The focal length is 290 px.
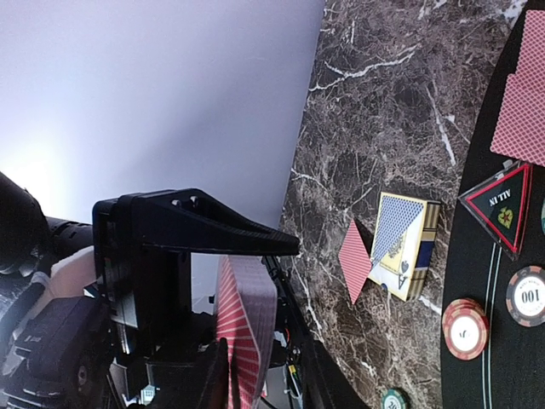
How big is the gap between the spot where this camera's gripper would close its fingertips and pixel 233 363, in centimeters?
1.7

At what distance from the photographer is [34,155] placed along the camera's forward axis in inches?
19.41

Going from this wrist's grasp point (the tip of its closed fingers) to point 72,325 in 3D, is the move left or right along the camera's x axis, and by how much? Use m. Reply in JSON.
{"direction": "left", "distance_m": 0.066}

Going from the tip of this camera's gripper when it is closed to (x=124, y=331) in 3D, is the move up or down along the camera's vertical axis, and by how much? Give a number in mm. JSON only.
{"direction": "down", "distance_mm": 18}

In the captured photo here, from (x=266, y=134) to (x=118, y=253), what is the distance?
49.2 cm

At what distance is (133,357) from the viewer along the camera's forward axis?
14.3 centimetres

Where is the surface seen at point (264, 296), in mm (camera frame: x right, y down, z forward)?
(0, 31, 96)

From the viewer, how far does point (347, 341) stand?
0.338 m

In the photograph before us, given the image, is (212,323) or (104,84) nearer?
(212,323)

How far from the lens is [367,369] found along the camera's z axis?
28.8 cm

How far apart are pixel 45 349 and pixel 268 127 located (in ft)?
1.837

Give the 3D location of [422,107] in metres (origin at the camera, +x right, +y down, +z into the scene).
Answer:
(0.154, -0.094, 0.244)

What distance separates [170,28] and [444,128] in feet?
1.612

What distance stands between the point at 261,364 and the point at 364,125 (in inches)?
12.55

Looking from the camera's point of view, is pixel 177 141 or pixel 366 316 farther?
pixel 177 141

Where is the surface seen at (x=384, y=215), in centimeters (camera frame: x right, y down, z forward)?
(11.7, 1.0, 26.9)

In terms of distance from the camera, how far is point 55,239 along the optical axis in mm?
155

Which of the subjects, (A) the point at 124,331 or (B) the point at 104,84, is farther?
(B) the point at 104,84

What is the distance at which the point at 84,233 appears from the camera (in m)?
0.158

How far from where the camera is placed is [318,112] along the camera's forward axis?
473mm

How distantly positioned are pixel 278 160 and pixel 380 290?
38.5cm

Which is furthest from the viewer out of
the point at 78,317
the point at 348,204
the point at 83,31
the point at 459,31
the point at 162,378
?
the point at 83,31

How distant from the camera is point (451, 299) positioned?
195 millimetres

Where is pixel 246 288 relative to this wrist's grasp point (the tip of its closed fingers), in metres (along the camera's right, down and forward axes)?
(-0.007, -0.023, 0.004)

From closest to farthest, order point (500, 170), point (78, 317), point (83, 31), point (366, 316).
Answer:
point (78, 317) < point (500, 170) < point (366, 316) < point (83, 31)

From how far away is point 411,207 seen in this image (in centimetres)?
23.3

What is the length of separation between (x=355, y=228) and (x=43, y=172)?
0.629 m
